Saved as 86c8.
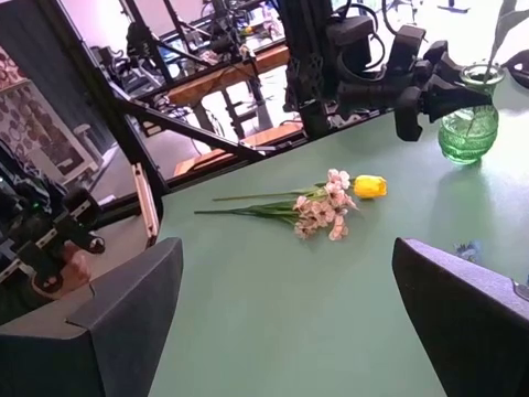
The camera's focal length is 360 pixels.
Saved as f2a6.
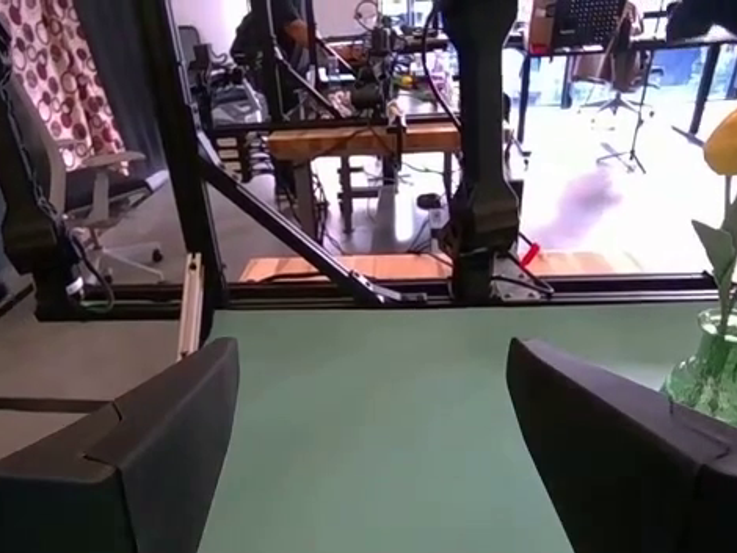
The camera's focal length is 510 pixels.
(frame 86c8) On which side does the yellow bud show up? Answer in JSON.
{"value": "right"}
